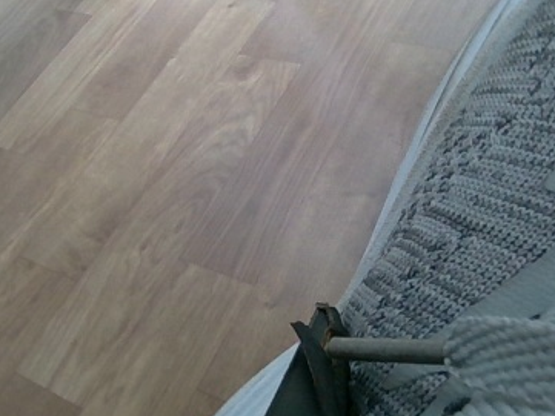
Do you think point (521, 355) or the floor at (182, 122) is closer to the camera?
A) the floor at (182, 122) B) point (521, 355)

B

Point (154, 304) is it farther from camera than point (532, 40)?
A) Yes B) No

A

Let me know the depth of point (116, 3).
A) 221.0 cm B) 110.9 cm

B

